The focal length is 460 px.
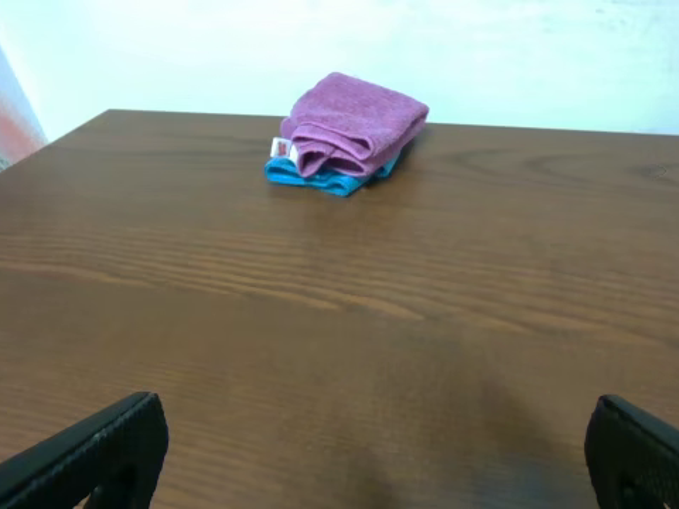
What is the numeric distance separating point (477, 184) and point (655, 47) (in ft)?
0.911

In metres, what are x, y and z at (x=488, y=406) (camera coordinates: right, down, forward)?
(0.089, 0.090, 0.267)

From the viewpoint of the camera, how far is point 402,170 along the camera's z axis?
503 millimetres

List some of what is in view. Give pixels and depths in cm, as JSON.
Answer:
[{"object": "cloth", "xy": [351, 120], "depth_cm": 45.5}, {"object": "small white tag", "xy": [287, 149], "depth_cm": 46.0}]

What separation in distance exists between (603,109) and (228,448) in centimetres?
56.8

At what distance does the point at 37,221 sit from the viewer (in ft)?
1.556

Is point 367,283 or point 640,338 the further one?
point 367,283

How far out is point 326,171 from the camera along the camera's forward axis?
0.471 meters

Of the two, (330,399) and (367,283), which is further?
(367,283)

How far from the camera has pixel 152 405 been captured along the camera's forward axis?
0.309 ft

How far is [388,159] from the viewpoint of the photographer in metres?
0.470

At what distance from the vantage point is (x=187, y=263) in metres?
0.400

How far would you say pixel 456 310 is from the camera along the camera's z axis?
0.330m

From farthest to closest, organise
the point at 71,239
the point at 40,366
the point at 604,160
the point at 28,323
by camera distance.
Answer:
the point at 604,160 → the point at 71,239 → the point at 28,323 → the point at 40,366

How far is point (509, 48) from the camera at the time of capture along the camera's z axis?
549 millimetres

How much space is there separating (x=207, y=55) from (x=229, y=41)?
4.4 centimetres

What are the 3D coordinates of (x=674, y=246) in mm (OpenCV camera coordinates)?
(283, -7, 366)

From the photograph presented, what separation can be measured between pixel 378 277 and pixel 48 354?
0.240 metres
